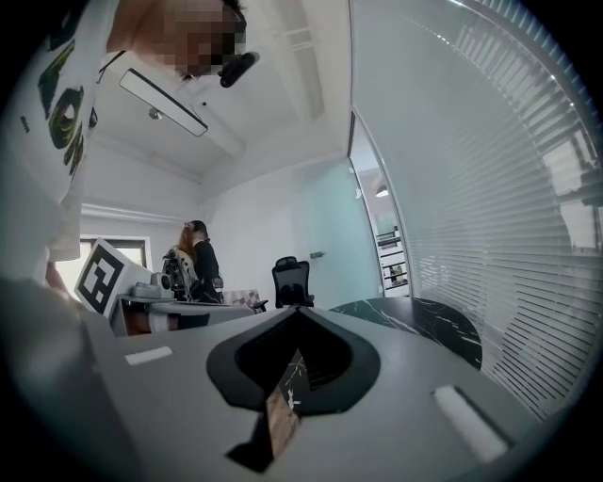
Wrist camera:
1. The surface at (277, 193) is how far from the camera?
~2.23 m
2. Between the surface at (394, 284) and the surface at (213, 204), which is nearer the lens?
the surface at (394, 284)
3. Say whether the surface at (288, 138) sits closer to the lens than the surface at (351, 211) does. Write 1 for yes and 0 for no.
0
4. From this vantage point, how far off is the surface at (245, 185)?
~2.41 m
5. For this image, is the surface at (362, 296) less than 1 m away from the camera? Write 1 for yes and 0 for no.
0
